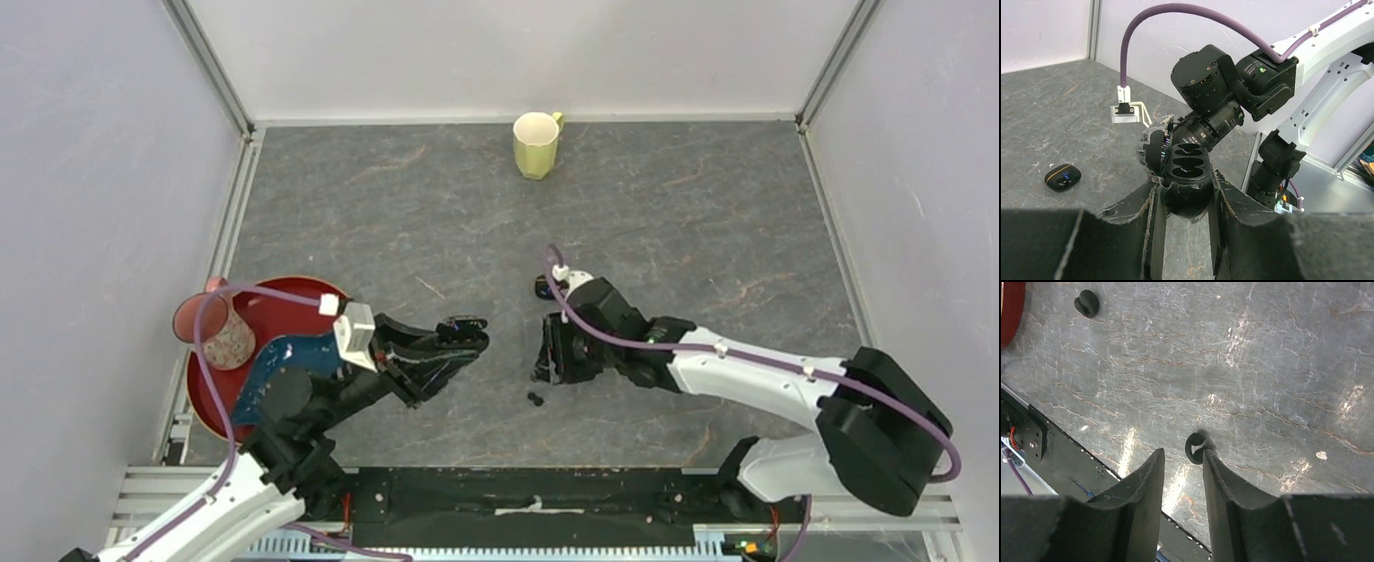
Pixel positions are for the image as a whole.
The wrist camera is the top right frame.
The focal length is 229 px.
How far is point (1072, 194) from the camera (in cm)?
39.2
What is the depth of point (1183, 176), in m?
0.125
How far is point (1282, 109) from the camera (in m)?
0.772
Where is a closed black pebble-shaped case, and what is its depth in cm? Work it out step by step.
Location: (1062, 176)
Opposite edges: (1056, 167), (1069, 187)
Size in the image = sqrt((1069 - 1056)**2 + (187 - 167)**2) = 24 px
True size ~ 4.2 cm
Distance from the camera = focal length * true size / size in the image = 229 * 4.2 / 24 = 40.1 cm
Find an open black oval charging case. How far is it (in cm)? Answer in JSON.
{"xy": [1188, 166], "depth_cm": 13.8}
